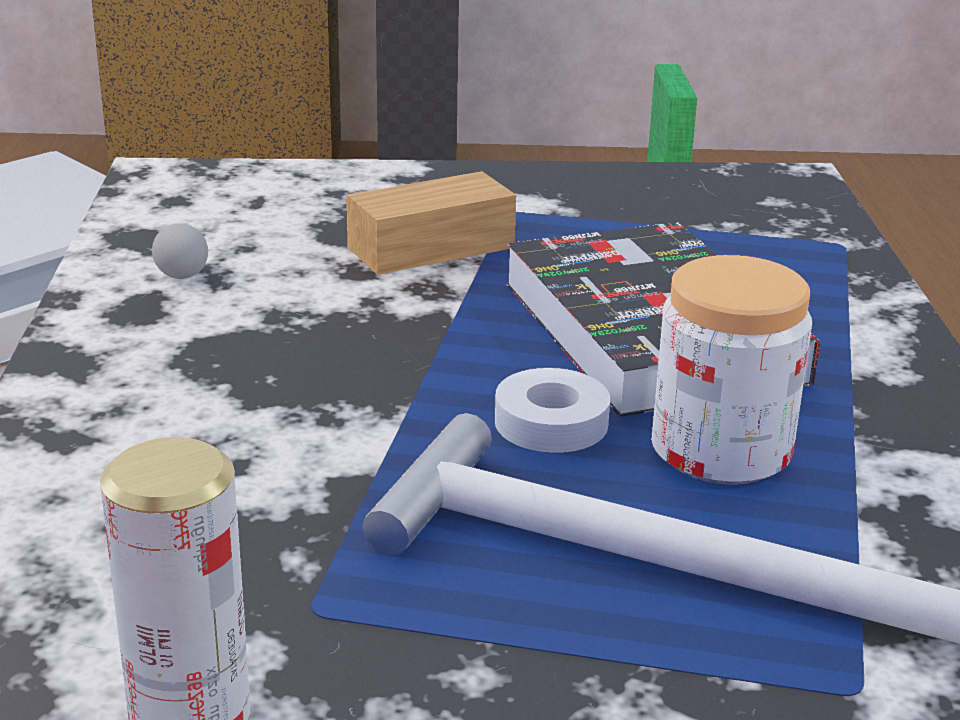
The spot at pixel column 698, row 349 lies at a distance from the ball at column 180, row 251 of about 41 centimeters.
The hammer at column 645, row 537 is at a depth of 75 centimeters.
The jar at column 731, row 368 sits 79 centimeters from the camera.
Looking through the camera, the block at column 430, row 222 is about 107 centimeters away.
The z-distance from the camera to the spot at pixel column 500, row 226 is 110 centimeters.
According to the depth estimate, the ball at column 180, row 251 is 103 centimeters from the camera.
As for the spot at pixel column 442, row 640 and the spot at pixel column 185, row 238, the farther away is the spot at pixel column 185, row 238.
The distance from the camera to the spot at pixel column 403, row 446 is 86 centimeters.
